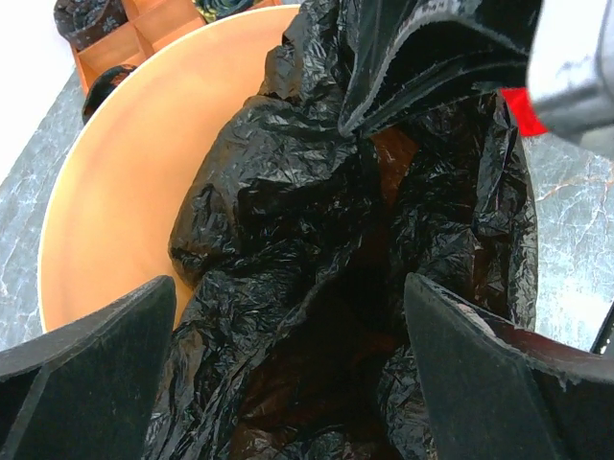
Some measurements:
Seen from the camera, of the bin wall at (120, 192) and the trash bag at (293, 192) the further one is the bin wall.
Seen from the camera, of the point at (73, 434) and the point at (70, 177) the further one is the point at (70, 177).
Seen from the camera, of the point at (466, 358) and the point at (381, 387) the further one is the point at (381, 387).
